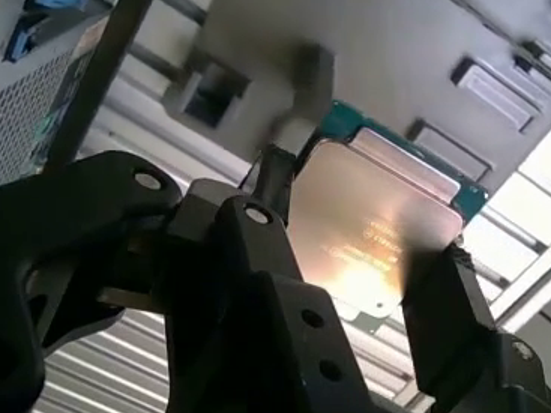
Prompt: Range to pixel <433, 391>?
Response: Approximately 12.3 centimeters.

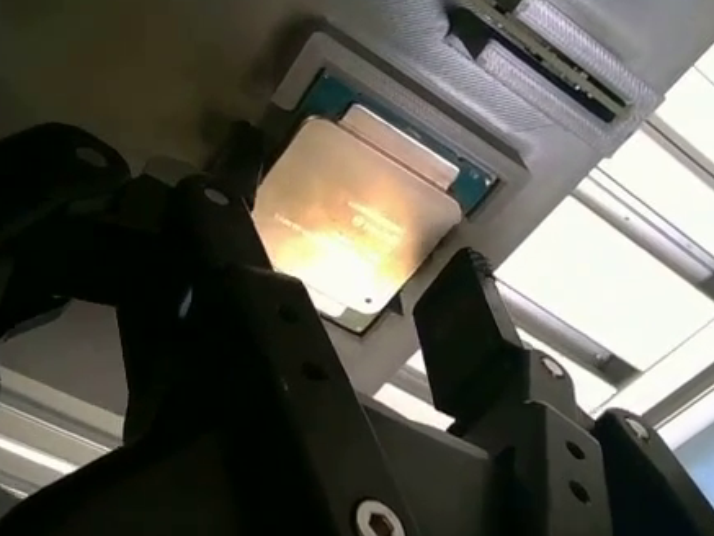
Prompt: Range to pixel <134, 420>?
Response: Approximately 9.3 centimeters.

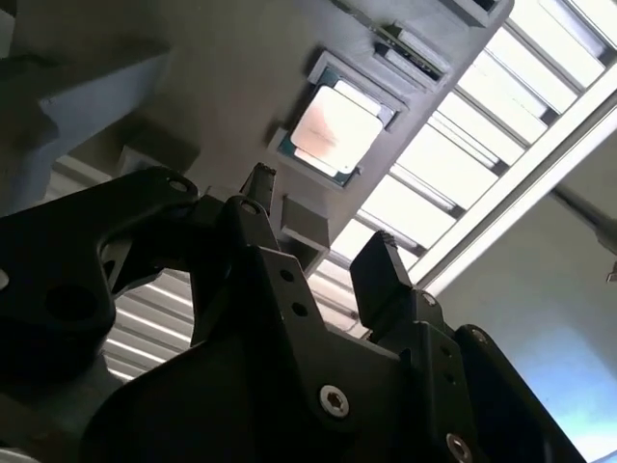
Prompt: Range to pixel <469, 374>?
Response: Approximately 10.2 centimeters.

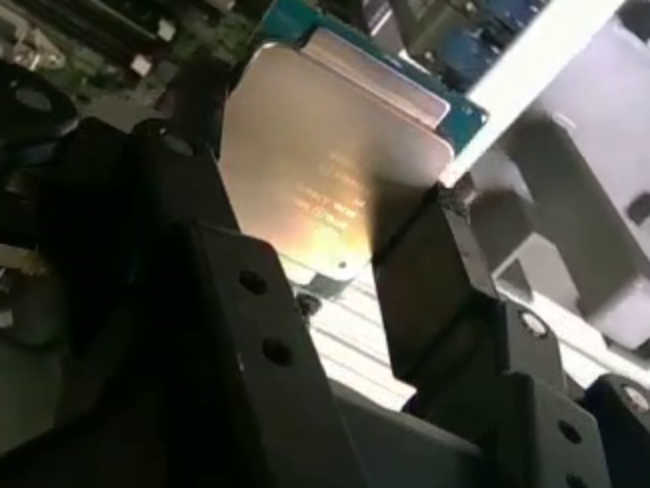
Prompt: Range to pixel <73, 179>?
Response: Approximately 10.5 centimeters.

